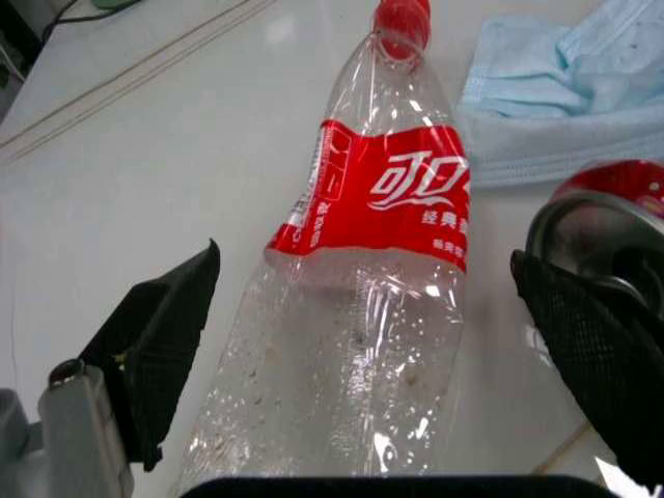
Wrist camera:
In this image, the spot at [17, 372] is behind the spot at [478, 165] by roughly 3.3 cm.
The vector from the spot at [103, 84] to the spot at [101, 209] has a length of 13.8 cm.
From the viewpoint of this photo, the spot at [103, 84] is 31.1 cm away.
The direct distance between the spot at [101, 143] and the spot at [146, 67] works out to 7.0 cm.
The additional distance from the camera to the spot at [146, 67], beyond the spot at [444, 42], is 9.9 cm.
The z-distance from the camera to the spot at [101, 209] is 22.8 cm.
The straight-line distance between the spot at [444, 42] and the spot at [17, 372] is 28.3 cm.
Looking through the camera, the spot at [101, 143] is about 26.6 cm away.
